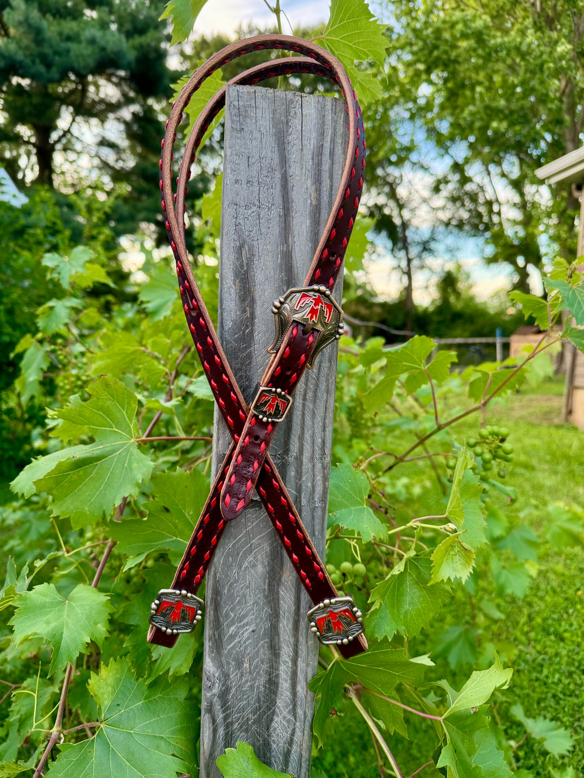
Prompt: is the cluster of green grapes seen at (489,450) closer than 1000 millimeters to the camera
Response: Yes

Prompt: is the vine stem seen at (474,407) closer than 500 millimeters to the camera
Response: No

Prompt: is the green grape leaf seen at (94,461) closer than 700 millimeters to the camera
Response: Yes

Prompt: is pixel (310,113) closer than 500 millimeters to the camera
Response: Yes

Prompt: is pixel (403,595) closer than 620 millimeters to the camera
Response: Yes

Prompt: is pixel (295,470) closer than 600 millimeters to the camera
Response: Yes

